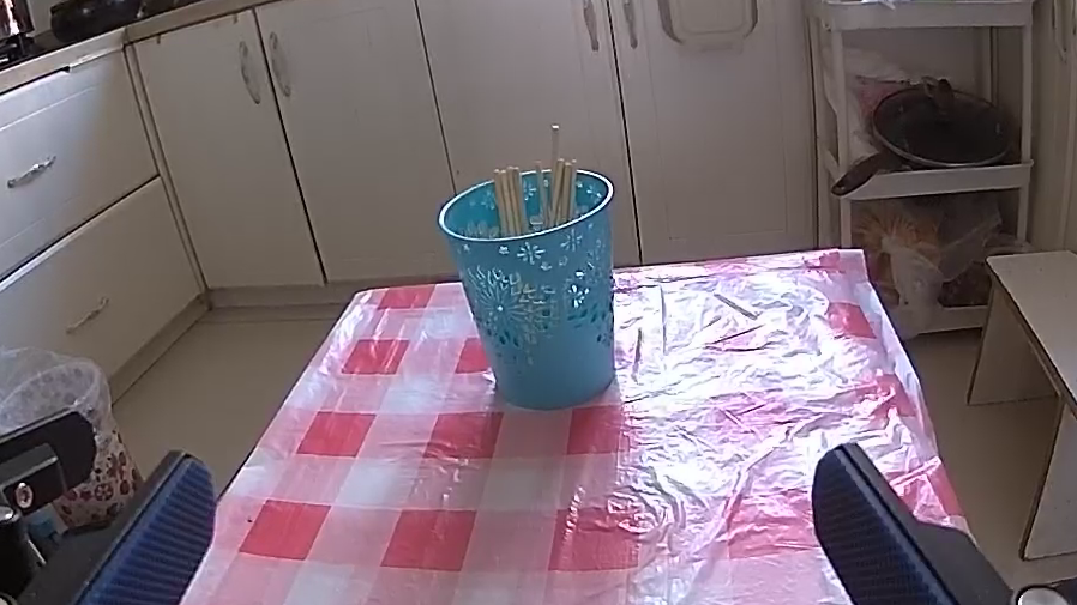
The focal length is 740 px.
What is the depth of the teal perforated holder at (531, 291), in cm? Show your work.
Actual size ≈ 10.9 cm
Opposite edges: (468, 300), (612, 285)
Size in pixels = √((612 - 468)² + (300 - 285)²) = 145 px
Distance from the camera = focal length × actual size / size in pixels = 740 × 10.9 / 145 = 55.6 cm
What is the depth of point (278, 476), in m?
0.541
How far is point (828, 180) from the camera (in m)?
1.280
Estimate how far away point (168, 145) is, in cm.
164.7
